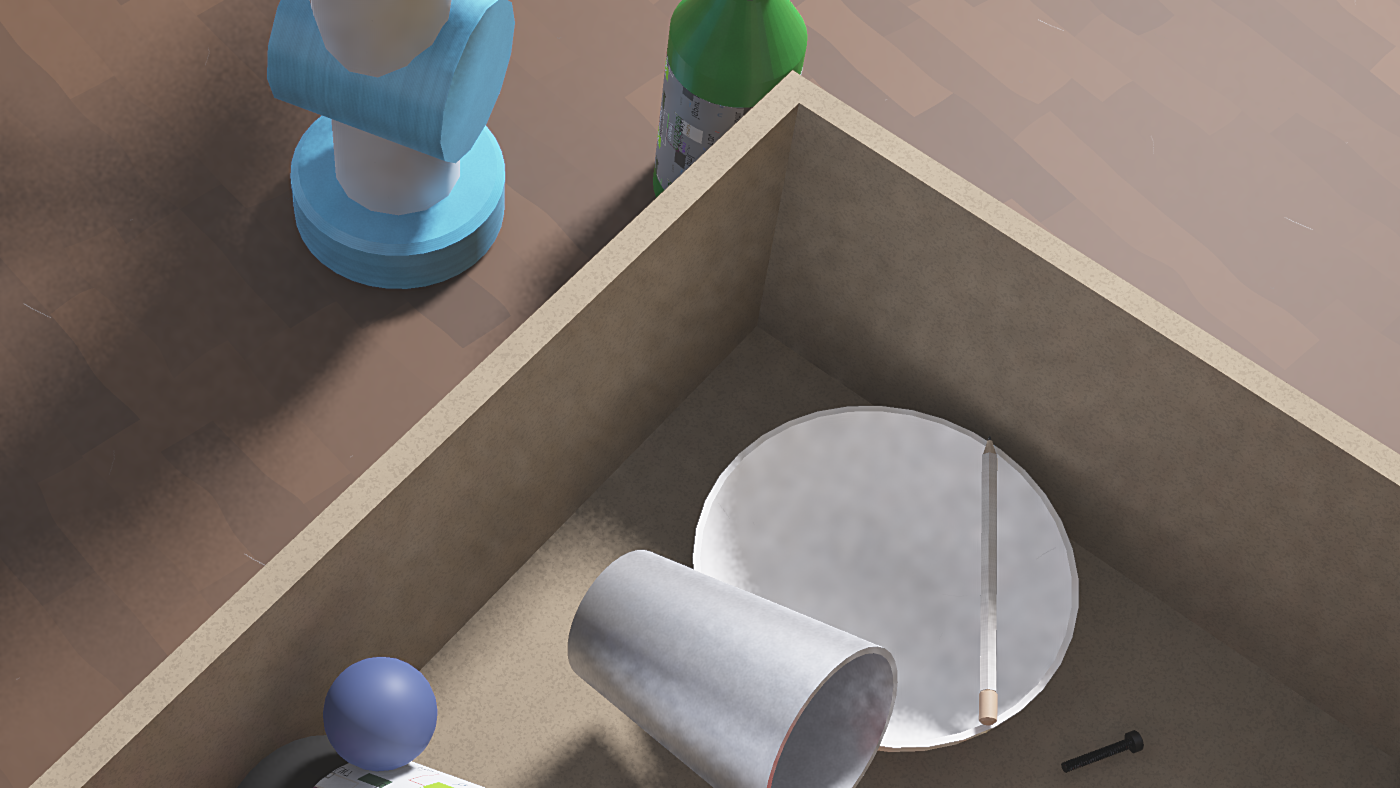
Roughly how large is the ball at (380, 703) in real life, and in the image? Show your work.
Actual span ~ 4.2 cm
Opposite edges: (380, 657), (380, 770)
Apparent span = 770 - 657 = 113 px
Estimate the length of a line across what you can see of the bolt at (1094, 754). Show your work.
Actual span ~ 3.9 cm
Opposite edges: (1061, 765), (1141, 739)
Apparent span = sqrt((1141 - 1061)**2 + (765 - 739)**2) = 84 px
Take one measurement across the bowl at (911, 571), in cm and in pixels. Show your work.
Actual span ~ 16.8 cm
Opposite edges: (770, 432), (1036, 694)
Apparent span = sqrt((1036 - 770)**2 + (694 - 432)**2) = 373 px
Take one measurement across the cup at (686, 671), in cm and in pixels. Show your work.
Actual span ~ 13.5 cm
Opposite edges: (571, 624), (877, 749)
Apparent span = sqrt((877 - 571)**2 + (749 - 624)**2) = 331 px
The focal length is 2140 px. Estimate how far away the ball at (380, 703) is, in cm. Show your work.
Distance from the camera = focal length * actual span / apparent span = 2140 * 4.2 / 113 = 79.5 cm
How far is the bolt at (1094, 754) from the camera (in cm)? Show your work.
Distance from the camera = focal length * actual span / apparent span = 2140 * 3.9 / 84 = 99.4 cm
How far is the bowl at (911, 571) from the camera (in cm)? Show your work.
Distance from the camera = focal length * actual span / apparent span = 2140 * 16.8 / 373 = 96.4 cm
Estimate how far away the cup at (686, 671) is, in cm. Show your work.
Distance from the camera = focal length * actual span / apparent span = 2140 * 13.5 / 331 = 87.3 cm
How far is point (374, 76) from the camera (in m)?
0.957
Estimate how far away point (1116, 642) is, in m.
0.986
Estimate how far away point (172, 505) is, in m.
0.986
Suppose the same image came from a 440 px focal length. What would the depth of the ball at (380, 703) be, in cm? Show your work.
Distance from the camera = focal length * actual span / apparent span = 440 * 4.2 / 113 = 16.4 cm
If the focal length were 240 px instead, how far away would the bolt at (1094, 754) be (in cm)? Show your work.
Distance from the camera = focal length * actual span / apparent span = 240 * 3.9 / 84 = 11.1 cm
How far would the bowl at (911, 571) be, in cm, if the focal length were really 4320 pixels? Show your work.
Distance from the camera = focal length * actual span / apparent span = 4320 * 16.8 / 373 = 194.6 cm
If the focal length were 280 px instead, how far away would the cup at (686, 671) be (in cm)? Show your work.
Distance from the camera = focal length * actual span / apparent span = 280 * 13.5 / 331 = 11.4 cm
